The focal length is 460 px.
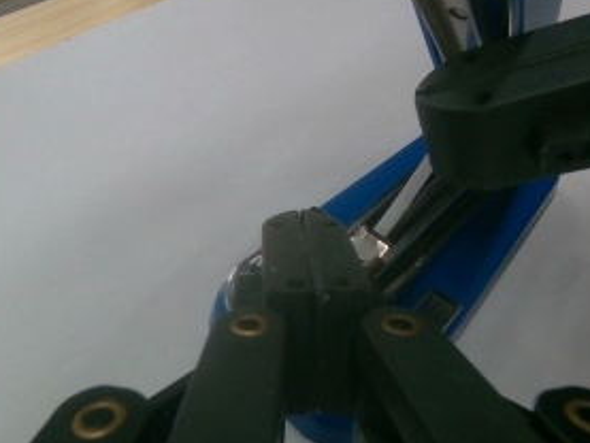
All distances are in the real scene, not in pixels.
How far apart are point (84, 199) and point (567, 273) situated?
0.554 ft

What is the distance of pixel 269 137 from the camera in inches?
7.66

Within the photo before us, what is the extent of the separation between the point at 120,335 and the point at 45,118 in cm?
11.6

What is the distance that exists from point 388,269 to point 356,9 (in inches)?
8.27

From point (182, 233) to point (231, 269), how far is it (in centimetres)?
2.3

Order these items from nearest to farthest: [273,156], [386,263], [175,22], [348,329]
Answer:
[348,329] < [386,263] < [273,156] < [175,22]

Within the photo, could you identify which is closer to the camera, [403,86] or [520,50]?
[520,50]

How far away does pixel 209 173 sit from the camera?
178 millimetres

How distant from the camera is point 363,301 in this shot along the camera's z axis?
63 millimetres

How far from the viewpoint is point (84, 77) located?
0.705 ft

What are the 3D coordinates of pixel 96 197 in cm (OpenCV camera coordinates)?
(-7.4, -0.9, 16.6)

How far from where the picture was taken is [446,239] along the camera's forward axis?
13.5cm

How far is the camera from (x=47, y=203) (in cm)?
16.3

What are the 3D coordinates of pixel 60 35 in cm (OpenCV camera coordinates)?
(-15.1, -12.0, 28.4)

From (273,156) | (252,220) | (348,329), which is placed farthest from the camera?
(273,156)

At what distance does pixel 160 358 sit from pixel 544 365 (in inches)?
4.28

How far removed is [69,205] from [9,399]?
71mm

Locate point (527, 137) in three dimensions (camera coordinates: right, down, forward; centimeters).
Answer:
(4.1, -1.5, 8.6)

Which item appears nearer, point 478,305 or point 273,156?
point 478,305

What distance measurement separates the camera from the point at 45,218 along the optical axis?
0.158 meters

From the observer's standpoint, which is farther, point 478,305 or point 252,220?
point 252,220

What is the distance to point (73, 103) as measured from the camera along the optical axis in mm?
202

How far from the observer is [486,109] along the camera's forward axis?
82 mm
